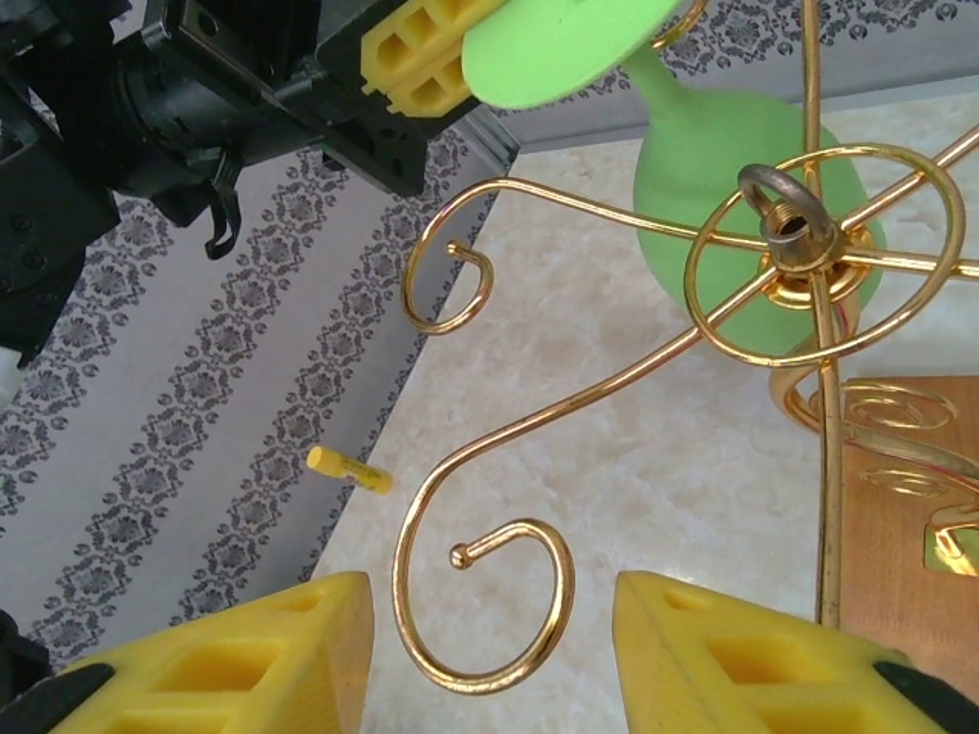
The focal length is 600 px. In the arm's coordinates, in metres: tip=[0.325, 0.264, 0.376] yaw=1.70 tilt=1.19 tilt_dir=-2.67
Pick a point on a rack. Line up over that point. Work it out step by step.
Rack: pixel (780, 230)
Going straight down, the gripper lands: below the image
Error right in the image ≈ 0.053 m
Error up in the image ≈ 0.078 m
Image right, in the arm's axes = (cos(yaw), sin(yaw)) = (cos(1.70), sin(1.70)) = (-0.129, 0.992)
Image up, in the arm's axes = (-sin(yaw), cos(yaw)) = (-0.992, -0.129)
Move = error right × image right + error up × image up = 0.053 × (-0.129, 0.992) + 0.078 × (-0.992, -0.129) = (-0.084, 0.043) m
Goal = tip + move = (0.325, 0.264) + (-0.084, 0.043) = (0.241, 0.307) m
Length of the move = √((-0.084)² + 0.043²) = 0.094 m
Lined up already (within 0.02 m)? 0.094 ≥ 0.02, so no
